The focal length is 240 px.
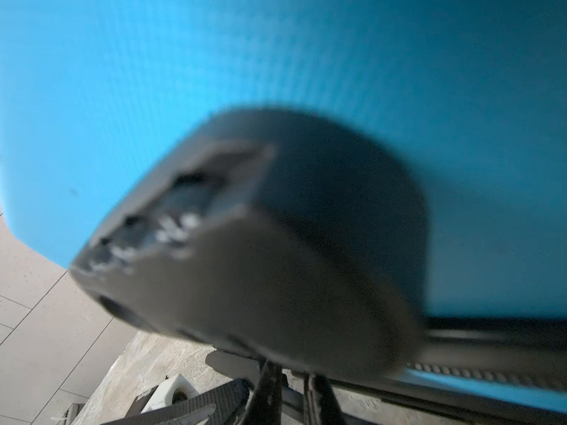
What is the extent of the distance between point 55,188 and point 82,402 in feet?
2.21

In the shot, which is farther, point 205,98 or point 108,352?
point 108,352

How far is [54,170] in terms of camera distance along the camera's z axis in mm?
65

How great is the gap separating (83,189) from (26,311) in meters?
0.62

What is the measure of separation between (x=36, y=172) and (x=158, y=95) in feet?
0.17

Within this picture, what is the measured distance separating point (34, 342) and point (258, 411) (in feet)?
2.15

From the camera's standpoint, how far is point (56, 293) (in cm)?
48.5

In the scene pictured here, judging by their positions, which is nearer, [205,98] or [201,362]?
[205,98]

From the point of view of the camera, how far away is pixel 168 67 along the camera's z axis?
0.143 feet

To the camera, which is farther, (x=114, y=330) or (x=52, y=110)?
(x=114, y=330)

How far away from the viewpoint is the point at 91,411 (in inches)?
16.27

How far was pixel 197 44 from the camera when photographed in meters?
0.04

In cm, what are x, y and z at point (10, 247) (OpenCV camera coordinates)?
(-51.3, 6.1, 45.5)

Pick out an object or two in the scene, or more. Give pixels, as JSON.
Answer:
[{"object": "black lock block", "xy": [254, 239]}]

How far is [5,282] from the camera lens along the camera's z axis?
45.0cm

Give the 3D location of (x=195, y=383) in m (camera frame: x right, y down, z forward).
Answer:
(-0.100, 0.183, 0.263)

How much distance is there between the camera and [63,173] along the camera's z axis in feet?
0.21

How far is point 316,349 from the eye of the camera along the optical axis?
0.221 ft
